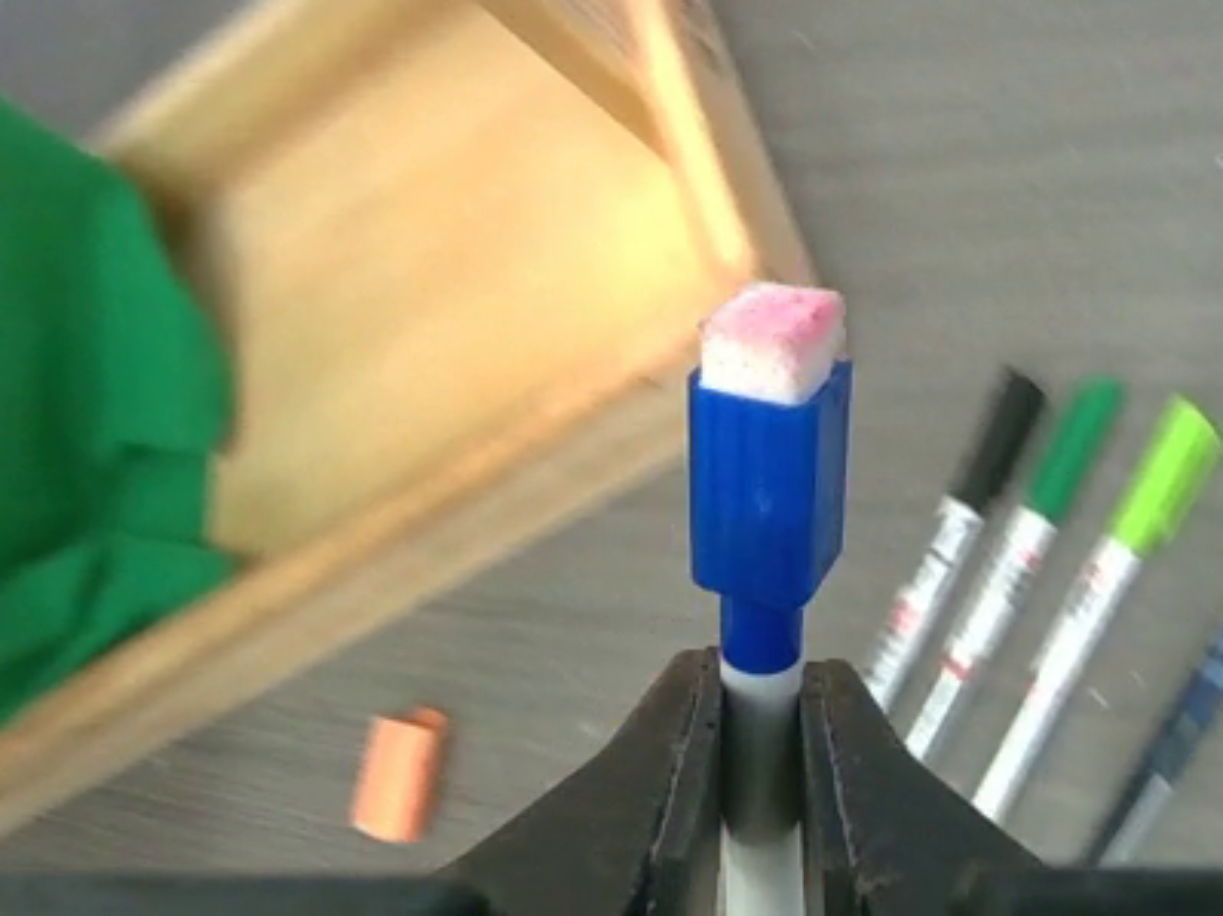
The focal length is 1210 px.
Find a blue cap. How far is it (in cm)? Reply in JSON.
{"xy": [767, 464], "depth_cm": 11.3}
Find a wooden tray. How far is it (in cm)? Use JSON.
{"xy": [461, 179], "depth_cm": 46.3}
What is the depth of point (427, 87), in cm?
48.1
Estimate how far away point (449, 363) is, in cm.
45.0
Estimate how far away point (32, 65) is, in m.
0.628
